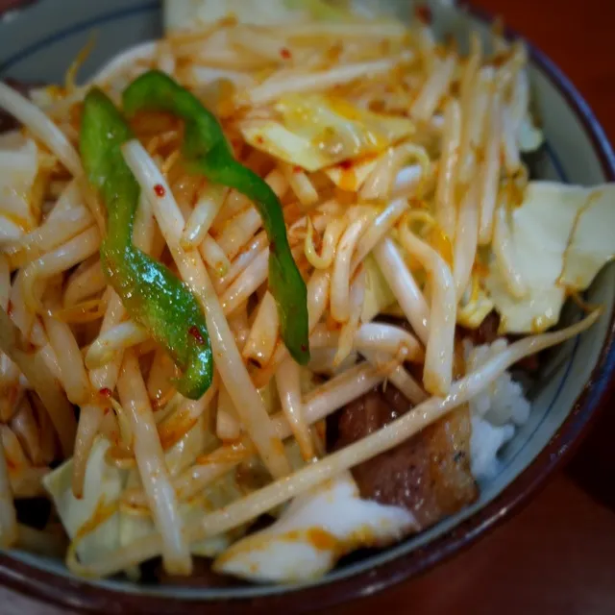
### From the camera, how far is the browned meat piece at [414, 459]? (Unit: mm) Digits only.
170

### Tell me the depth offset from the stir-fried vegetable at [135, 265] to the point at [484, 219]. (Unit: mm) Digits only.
26

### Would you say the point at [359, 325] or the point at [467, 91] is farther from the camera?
point at [467, 91]

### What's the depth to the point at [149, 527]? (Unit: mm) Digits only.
164

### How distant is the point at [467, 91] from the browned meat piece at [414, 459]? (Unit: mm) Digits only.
90

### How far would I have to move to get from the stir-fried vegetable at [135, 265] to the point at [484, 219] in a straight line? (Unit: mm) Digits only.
70

